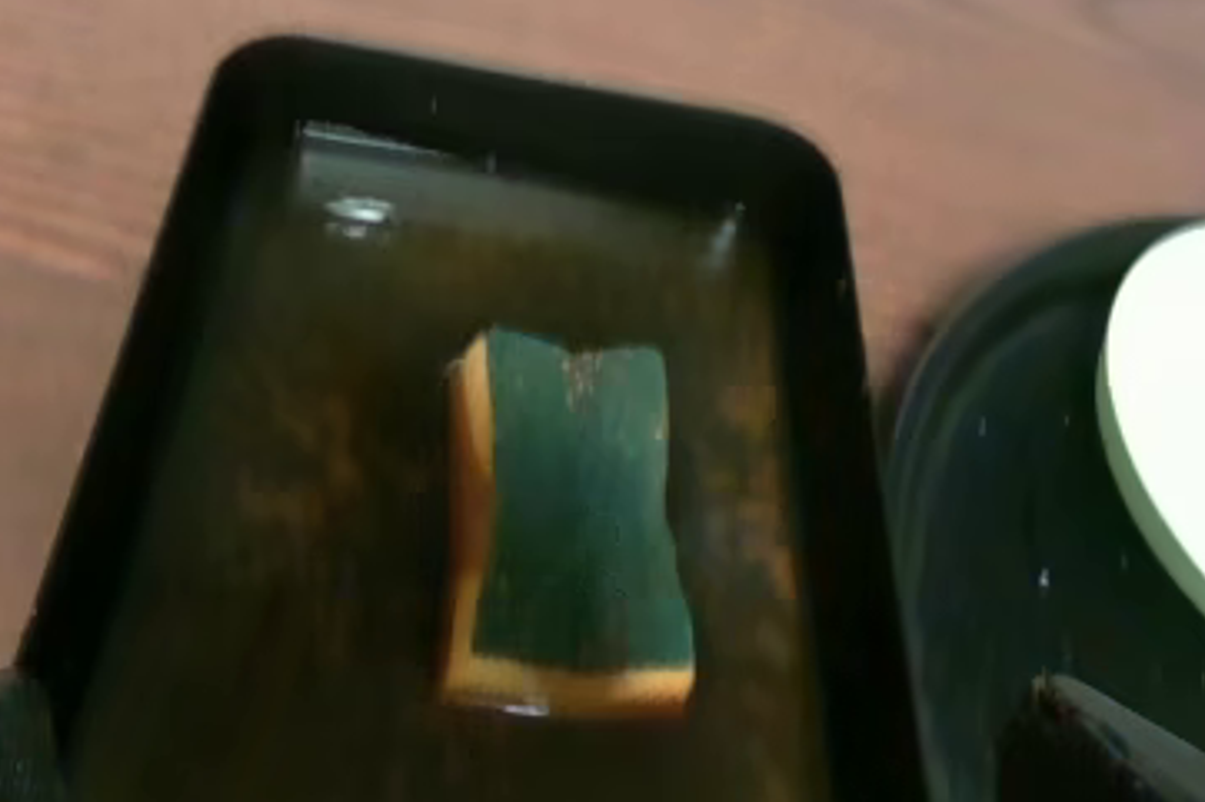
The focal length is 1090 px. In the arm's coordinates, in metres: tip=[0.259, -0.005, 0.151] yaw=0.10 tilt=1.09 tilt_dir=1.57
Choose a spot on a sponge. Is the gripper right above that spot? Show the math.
Sponge: at (570, 623)
Spot straight below the gripper: below the image
Offset right in the image ≈ 0.034 m
Offset up in the image ≈ 0.062 m
Image right, in the arm's axes = (cos(yaw), sin(yaw)) = (cos(0.10), sin(0.10)) = (0.995, 0.100)
Image up, in the arm's axes = (-sin(yaw), cos(yaw)) = (-0.100, 0.995)
Move = offset right * image right + offset up * image up = 0.034 * (0.995, 0.100) + 0.062 * (-0.100, 0.995) = (0.028, 0.065) m
Target = tip + move = (0.259, -0.005) + (0.028, 0.065) = (0.287, 0.060) m
Length of the move = sqrt(0.028^2 + 0.065^2) = 0.071 m
Lined up (within 0.02 m)? 0.071 >= 0.02, so no
